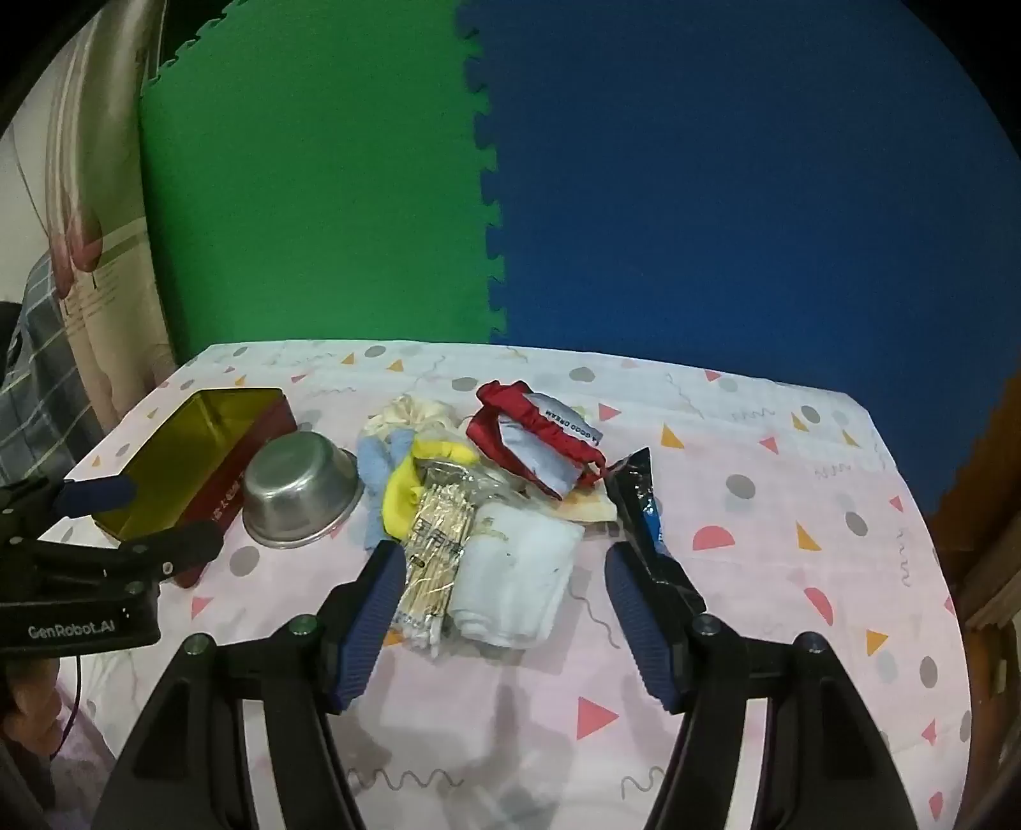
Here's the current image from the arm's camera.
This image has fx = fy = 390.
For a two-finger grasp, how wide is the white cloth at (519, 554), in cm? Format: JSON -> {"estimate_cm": 6}
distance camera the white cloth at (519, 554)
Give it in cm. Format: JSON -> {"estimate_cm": 21}
